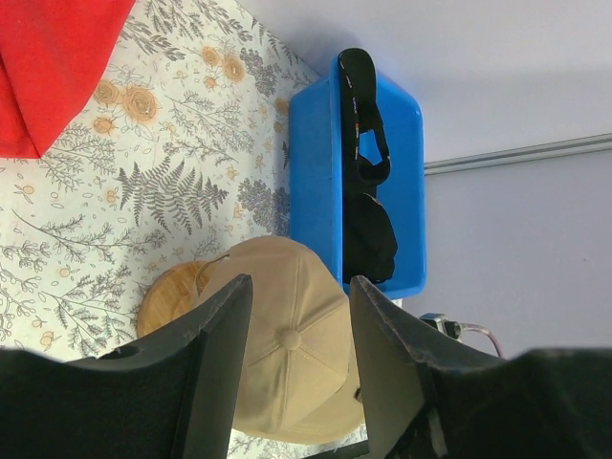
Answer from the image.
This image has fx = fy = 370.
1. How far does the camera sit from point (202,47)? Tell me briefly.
The distance between the lens and point (202,47) is 52.3 cm.
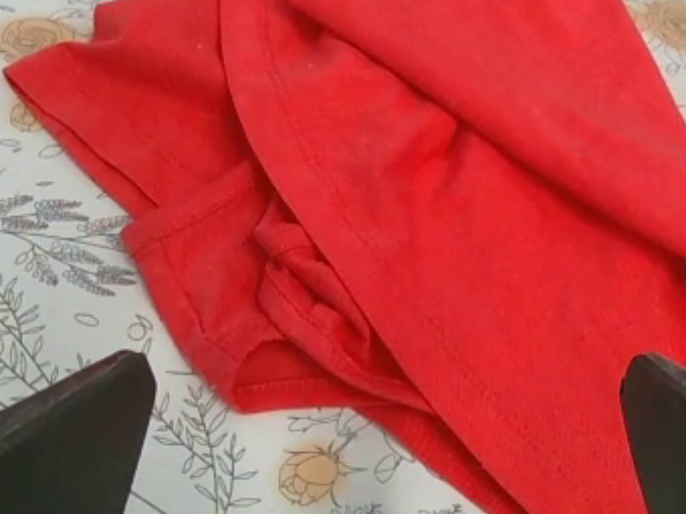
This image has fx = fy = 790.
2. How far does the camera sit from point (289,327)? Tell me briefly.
The distance between the lens and point (289,327) is 25.3 cm.
